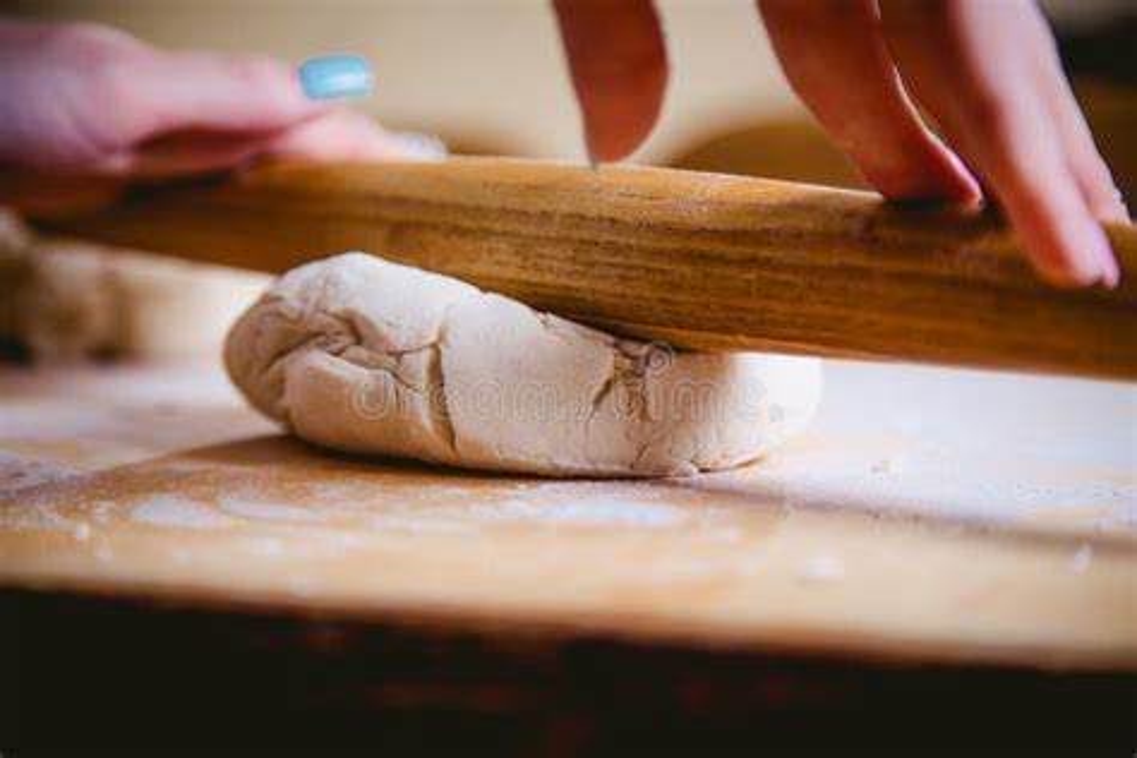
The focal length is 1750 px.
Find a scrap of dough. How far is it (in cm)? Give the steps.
Position in the image: (500, 382)
Opposite edges: (231, 339), (802, 425)
Size in the image = √((802 - 231)² + (425 - 339)²) = 577 px
Physical size ≈ 11.0 cm
Distance from the camera = focal length × physical size / size in the image = 1750 × 11.0 / 577 = 33.4 cm
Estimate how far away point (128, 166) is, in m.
0.43
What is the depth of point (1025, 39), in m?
0.28
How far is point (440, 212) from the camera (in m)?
0.36
